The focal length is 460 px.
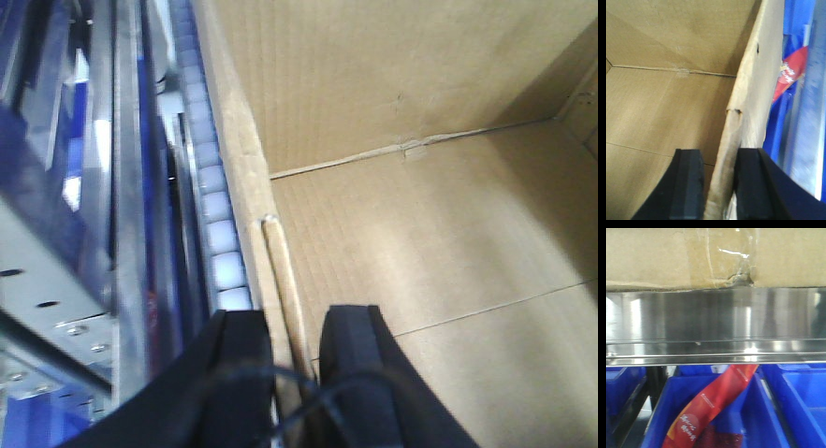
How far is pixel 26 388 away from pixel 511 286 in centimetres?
38.2

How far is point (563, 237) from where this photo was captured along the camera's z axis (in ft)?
1.155

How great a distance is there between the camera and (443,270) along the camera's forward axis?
0.334m

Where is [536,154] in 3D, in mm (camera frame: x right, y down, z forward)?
(197, -58, 390)

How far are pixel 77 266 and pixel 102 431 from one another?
0.244 meters

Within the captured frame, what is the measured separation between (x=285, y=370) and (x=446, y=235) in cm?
27.0

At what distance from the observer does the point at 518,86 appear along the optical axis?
353mm

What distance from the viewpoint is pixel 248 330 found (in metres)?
0.104

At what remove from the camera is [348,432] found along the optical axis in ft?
0.248

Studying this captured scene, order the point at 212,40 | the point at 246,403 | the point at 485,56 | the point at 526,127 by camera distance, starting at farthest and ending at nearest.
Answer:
the point at 526,127, the point at 485,56, the point at 212,40, the point at 246,403

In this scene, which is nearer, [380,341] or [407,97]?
[380,341]

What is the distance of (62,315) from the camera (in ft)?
0.986

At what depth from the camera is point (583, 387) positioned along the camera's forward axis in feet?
0.994

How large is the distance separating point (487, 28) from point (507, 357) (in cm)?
21.1

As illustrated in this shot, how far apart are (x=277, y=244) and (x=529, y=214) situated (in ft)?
0.998

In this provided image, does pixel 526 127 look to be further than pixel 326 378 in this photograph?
Yes

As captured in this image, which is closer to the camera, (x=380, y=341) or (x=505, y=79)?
(x=380, y=341)

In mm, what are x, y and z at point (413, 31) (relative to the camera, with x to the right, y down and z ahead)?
(69, -116, 278)

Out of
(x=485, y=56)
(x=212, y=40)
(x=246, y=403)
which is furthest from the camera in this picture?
(x=485, y=56)

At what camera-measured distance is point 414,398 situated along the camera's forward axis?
82 millimetres

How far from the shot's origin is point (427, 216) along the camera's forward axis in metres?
0.354

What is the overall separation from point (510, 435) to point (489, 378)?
0.107 ft

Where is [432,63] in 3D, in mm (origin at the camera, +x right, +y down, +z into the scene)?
(87, -104, 299)
